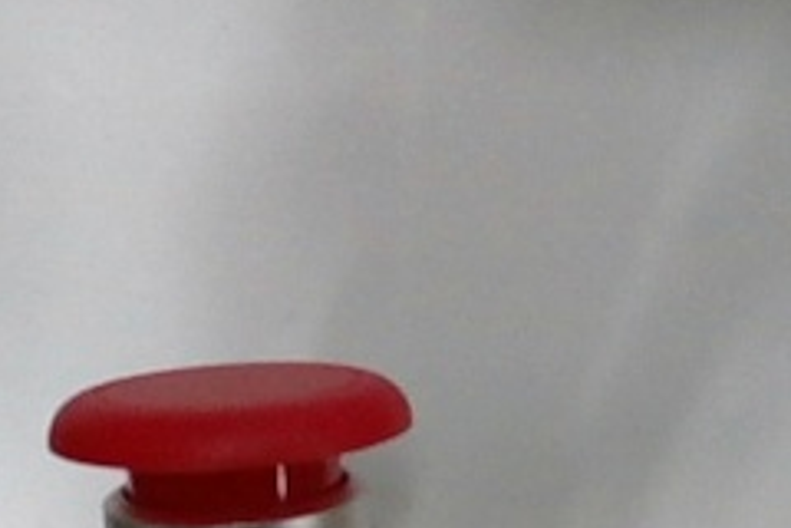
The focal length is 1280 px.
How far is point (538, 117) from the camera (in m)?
0.21
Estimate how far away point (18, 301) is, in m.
0.22
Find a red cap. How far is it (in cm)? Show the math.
Position in the image: (222, 447)
Endpoints: (51, 443), (377, 443)
Size in the image = 377 - 51 = 326 px
Actual size: about 3.5 cm
Depth = focal length * actual size / size in the image = 1280 * 3.5 / 326 = 13.7 cm
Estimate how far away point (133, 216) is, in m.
0.22
